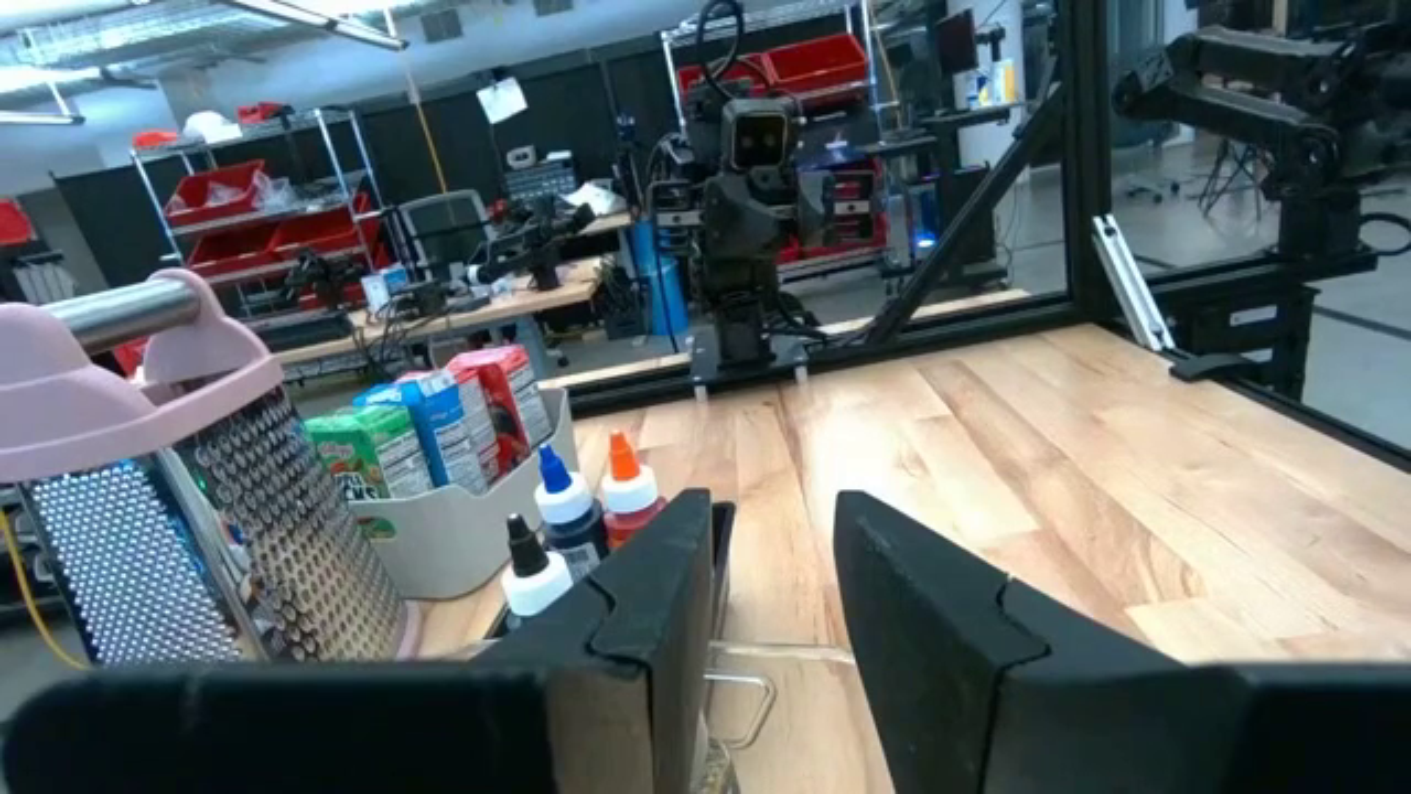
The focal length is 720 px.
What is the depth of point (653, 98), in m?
4.64
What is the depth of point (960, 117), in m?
3.77
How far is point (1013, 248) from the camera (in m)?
4.02
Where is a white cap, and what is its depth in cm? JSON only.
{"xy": [629, 495], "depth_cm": 36.1}
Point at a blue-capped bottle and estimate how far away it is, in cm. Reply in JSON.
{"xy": [576, 530], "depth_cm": 37.1}
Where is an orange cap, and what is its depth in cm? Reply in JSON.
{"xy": [620, 451], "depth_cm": 36.4}
